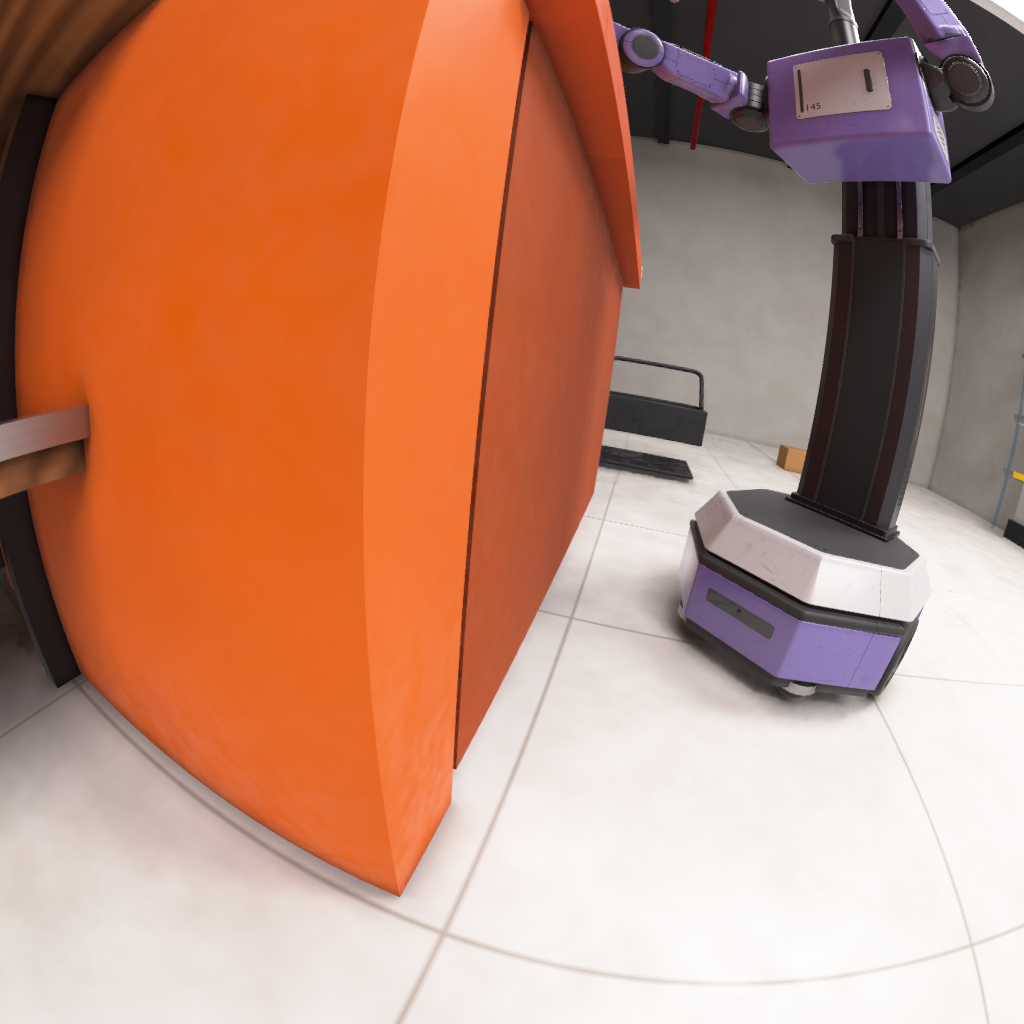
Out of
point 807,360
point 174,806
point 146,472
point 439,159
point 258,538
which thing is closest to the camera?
point 439,159

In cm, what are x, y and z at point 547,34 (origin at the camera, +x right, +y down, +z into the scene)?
(2.7, -36.8, 21.4)

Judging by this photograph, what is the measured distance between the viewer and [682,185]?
3597 mm

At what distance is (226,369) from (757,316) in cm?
482.3

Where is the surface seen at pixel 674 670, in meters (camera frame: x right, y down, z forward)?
(0.267, 0.261, 0.690)

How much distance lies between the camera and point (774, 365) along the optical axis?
3899mm

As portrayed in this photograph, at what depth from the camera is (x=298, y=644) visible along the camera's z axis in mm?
221

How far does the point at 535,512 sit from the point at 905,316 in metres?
0.783

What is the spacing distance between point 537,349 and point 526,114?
0.699ft

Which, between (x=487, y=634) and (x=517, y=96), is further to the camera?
(x=487, y=634)

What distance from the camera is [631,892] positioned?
0.326 m

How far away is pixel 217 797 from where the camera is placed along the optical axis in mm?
356

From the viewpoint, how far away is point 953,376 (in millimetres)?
3159

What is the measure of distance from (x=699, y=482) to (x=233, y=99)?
217.5 centimetres

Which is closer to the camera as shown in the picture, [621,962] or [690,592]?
[621,962]

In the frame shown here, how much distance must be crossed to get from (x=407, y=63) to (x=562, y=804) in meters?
0.607

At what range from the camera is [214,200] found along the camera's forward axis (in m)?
0.161

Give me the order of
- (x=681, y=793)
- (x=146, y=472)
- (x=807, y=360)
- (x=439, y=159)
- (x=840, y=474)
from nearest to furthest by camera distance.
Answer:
1. (x=439, y=159)
2. (x=146, y=472)
3. (x=681, y=793)
4. (x=840, y=474)
5. (x=807, y=360)

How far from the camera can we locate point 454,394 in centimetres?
24.9

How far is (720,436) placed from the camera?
13.807ft

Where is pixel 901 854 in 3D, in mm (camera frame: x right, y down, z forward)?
(479, 421, 299)

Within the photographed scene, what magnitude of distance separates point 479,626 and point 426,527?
0.584 ft

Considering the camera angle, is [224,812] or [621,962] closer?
[621,962]
